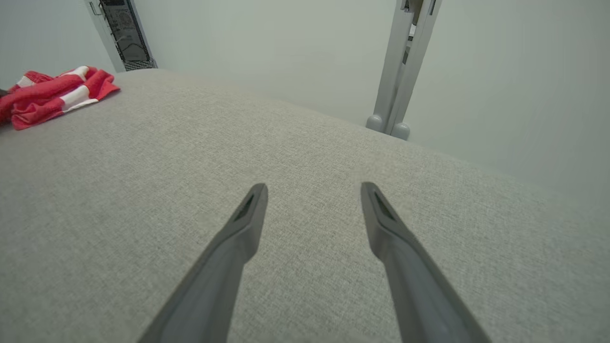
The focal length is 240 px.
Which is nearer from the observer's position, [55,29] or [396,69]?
[396,69]

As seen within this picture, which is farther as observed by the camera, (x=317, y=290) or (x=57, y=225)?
(x=57, y=225)

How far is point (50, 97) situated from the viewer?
30.2cm

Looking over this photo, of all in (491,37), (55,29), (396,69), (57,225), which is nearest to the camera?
(57,225)

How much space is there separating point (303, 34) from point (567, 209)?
1.925 ft

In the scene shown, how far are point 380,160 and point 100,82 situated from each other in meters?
0.426

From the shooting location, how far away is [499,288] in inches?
5.59

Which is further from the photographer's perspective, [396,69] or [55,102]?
[396,69]

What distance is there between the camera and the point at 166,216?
177 mm

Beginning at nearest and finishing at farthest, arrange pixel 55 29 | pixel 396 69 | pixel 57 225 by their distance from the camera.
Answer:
1. pixel 57 225
2. pixel 396 69
3. pixel 55 29

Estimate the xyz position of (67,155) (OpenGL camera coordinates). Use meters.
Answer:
(-0.248, 0.015, -0.237)

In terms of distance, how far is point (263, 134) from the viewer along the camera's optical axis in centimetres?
27.1

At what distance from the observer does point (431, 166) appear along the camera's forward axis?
24.0 centimetres

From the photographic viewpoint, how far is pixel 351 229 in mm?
172

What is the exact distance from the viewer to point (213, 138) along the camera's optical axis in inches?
10.23

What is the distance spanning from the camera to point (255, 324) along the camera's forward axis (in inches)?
4.92

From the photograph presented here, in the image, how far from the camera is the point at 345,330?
0.124m

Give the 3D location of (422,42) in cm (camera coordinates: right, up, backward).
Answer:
(23.5, 25.3, -45.9)

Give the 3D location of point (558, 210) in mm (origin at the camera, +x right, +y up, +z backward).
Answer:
(229, -37, -200)

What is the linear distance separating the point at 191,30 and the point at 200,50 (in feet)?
0.216

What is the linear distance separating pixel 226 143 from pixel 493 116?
1.673 ft

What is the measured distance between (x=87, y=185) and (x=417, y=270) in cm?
26.4

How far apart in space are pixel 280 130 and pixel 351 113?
397mm
